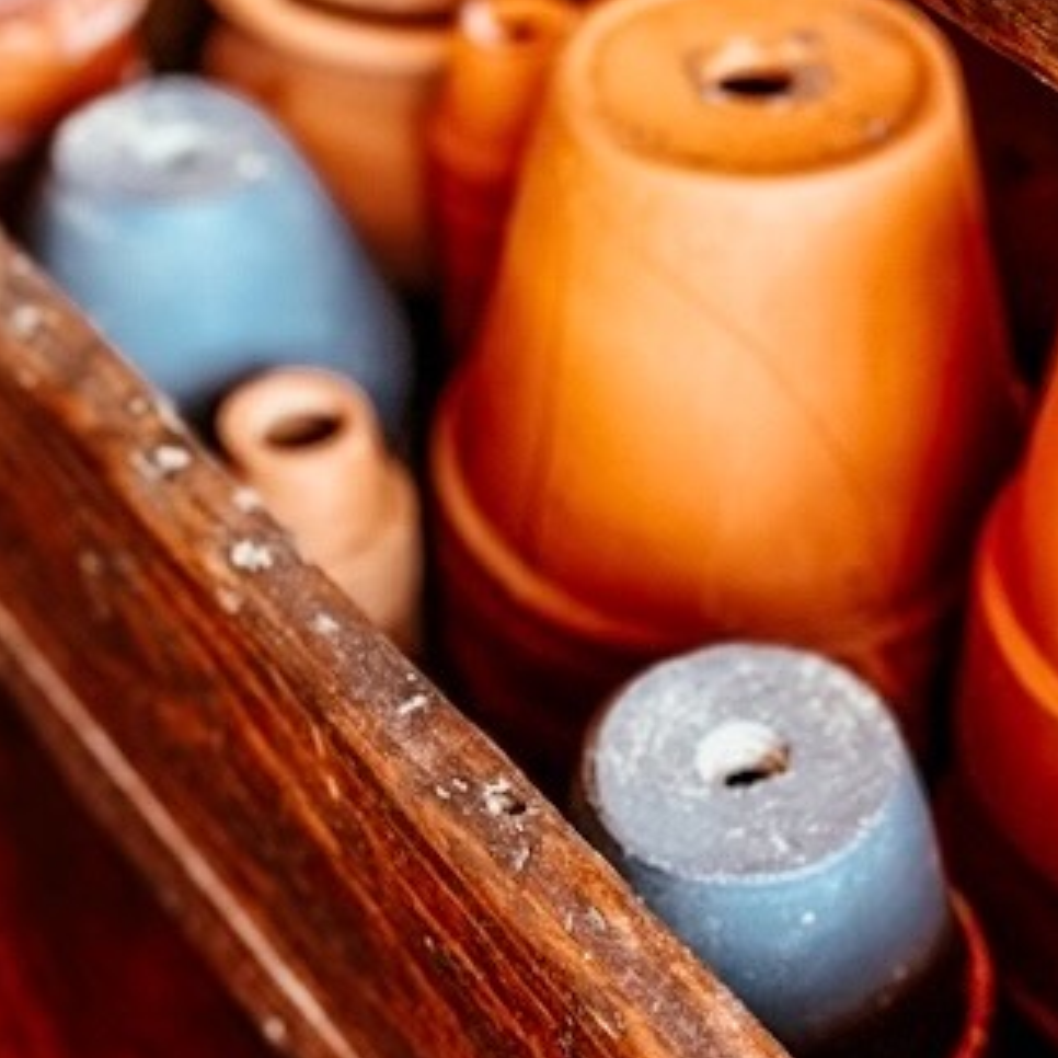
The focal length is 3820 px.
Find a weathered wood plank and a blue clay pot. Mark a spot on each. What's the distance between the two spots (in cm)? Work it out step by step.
Weathered wood plank: at (382, 918), depth ≈ 65.1 cm
Blue clay pot: at (777, 832), depth ≈ 62.8 cm
Offset across the image ≈ 6.9 cm
Depth offset = 65.1 − 62.8 = 2.3 cm
Distance = √(offset across the image² + depth offset²) = √(6.9² + 2.3²) = 7.3 cm
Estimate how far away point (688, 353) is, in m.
0.701
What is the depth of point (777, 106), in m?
0.716
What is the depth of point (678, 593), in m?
0.725
